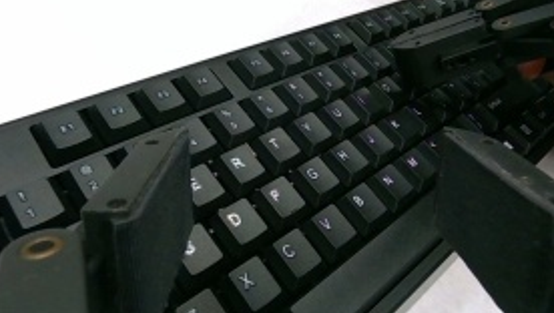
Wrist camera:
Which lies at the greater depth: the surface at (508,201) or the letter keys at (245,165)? the letter keys at (245,165)
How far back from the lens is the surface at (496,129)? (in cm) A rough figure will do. 23 centimeters
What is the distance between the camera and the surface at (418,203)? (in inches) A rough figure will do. 7 inches
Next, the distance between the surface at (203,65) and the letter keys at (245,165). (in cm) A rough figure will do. 6 centimeters
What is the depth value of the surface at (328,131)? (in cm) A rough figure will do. 19 centimeters
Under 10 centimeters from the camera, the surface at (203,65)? no
